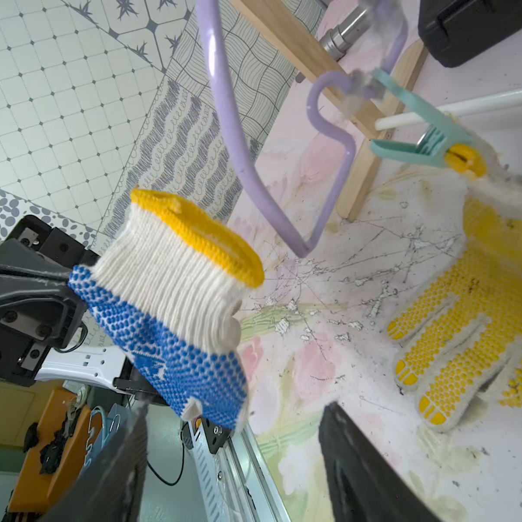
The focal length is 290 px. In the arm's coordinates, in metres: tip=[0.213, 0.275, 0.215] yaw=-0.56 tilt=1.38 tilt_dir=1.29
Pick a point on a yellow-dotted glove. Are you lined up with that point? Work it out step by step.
Yellow-dotted glove: at (518, 310)
Spot straight below the gripper: (501, 490)
Error right in the picture ≈ 0.064 m
Error up in the picture ≈ 0.081 m
Picture right, in the arm's axes = (cos(yaw), sin(yaw)) = (cos(-0.56), sin(-0.56)) = (0.847, -0.531)
Picture up, in the arm's axes = (-sin(yaw), cos(yaw)) = (0.531, 0.847)
Move = error right × picture right + error up × picture up = 0.064 × (0.847, -0.531) + 0.081 × (0.531, 0.847) = (0.097, 0.035) m
Goal = tip + move = (0.213, 0.275) + (0.097, 0.035) = (0.310, 0.310) m
Length of the move = √(0.097² + 0.035²) = 0.103 m
Lined up (within 0.02 m)? 0.103 ≥ 0.02, so no
